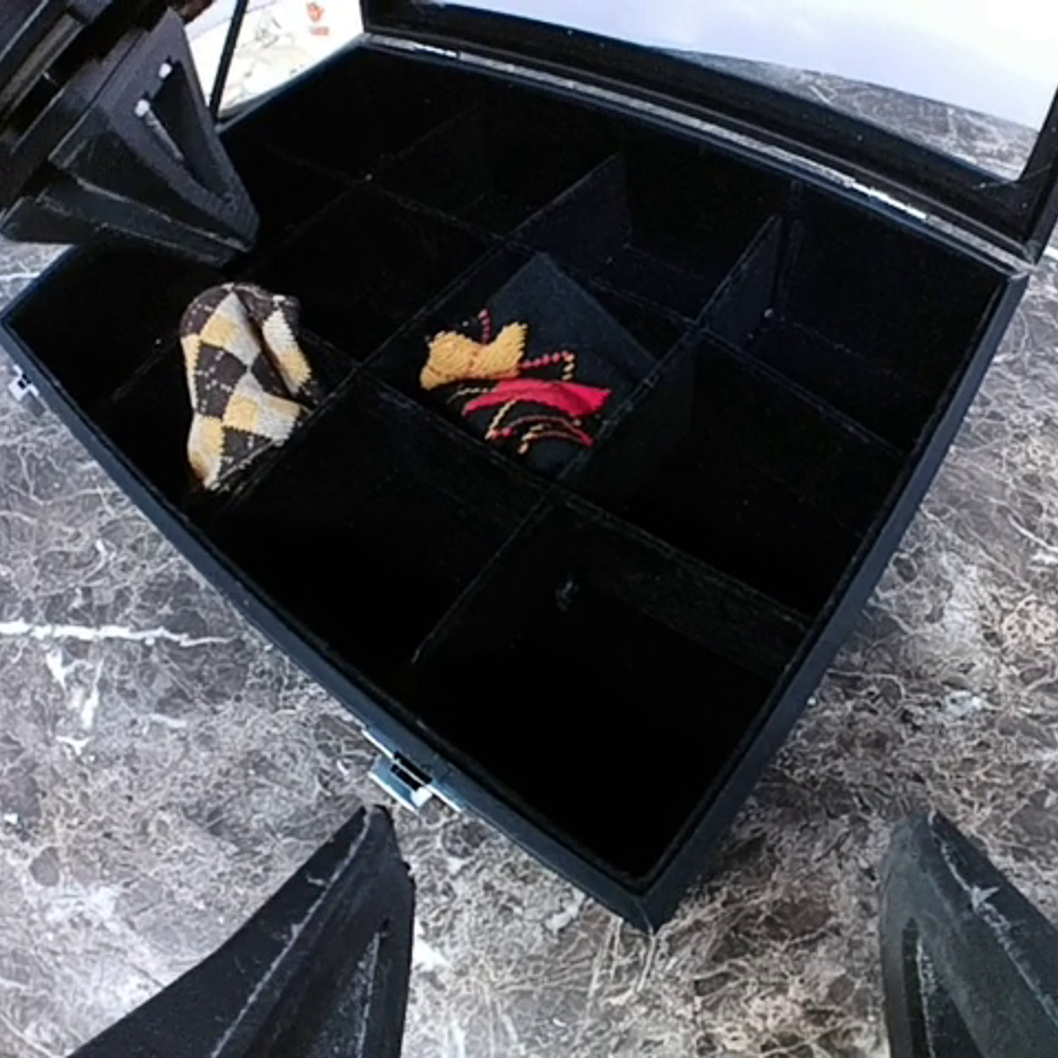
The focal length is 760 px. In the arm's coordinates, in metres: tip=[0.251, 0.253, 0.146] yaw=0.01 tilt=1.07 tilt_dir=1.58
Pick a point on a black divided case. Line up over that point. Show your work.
Black divided case: at (580, 651)
Spot straight below the gripper: (642, 939)
Offset right in the image: about -0.020 m
Offset up in the image: about 0.096 m
Image right, in the arm's axes = (cos(yaw), sin(yaw)) = (cos(0.01), sin(0.01)) = (1.000, 0.010)
Image up, in the arm's axes = (-sin(yaw), cos(yaw)) = (-0.010, 1.000)
Move = offset right * image right + offset up * image up = -0.020 * (1.000, 0.010) + 0.096 * (-0.010, 1.000) = (-0.021, 0.096) m
New position = tip + move = (0.251, 0.253) + (-0.021, 0.096) = (0.230, 0.349) m
Distance to move = sqrt((-0.021)^2 + 0.096^2) = 0.098 m
Lined up to begin with (within 0.02 m)? 0.098 >= 0.02, so no
